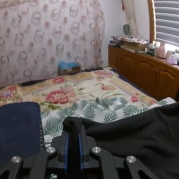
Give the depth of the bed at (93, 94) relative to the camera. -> 3.2 feet
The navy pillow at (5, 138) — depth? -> 0.5 feet
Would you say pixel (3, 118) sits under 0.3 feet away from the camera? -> No
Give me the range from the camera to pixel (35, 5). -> 4.1 feet
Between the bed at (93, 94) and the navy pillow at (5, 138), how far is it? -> 2.8 feet
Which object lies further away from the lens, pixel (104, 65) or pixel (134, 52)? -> Pixel (104, 65)
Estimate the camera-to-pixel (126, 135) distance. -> 0.5 feet
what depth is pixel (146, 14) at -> 4.7 feet
